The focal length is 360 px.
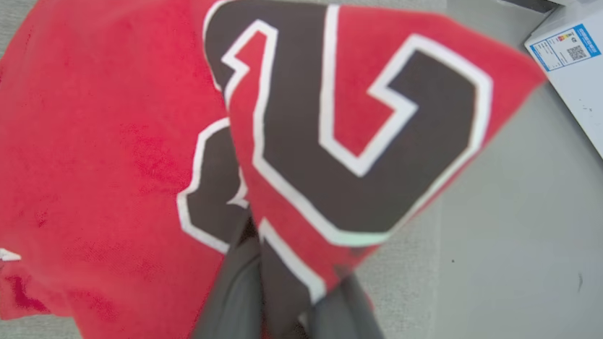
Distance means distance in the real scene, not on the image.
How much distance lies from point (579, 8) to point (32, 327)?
3.139ft

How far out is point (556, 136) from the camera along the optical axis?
2.758 feet

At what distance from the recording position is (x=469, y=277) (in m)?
0.734

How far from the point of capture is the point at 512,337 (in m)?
0.756

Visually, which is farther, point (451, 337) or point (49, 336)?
point (451, 337)

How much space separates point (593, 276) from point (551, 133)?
0.353 metres

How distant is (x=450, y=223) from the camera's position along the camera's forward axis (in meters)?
0.718

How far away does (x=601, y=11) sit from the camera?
0.652m

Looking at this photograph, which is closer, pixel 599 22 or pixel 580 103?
pixel 599 22

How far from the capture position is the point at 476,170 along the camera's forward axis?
2.481ft

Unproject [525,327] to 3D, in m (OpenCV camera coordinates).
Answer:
(0.478, 0.338, 0.769)

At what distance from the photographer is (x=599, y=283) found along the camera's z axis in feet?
2.788

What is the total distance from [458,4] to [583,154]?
48.7 centimetres

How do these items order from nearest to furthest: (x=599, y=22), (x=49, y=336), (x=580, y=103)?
(x=49, y=336)
(x=599, y=22)
(x=580, y=103)

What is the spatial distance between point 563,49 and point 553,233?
0.395 meters

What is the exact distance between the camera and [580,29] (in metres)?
0.695

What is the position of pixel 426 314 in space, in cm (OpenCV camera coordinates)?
(9.5, 11.0, 27.4)

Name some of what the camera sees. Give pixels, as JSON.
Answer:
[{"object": "garment", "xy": [108, 154]}]
